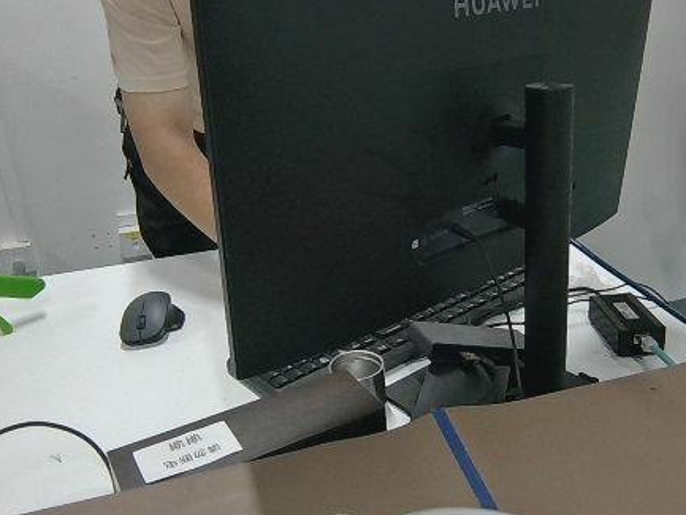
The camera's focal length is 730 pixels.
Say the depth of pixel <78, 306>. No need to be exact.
approximately 41 in
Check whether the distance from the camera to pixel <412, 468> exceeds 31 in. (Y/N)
N
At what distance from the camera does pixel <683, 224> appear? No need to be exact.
approximately 83 in
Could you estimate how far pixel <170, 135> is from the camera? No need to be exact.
approximately 41 in
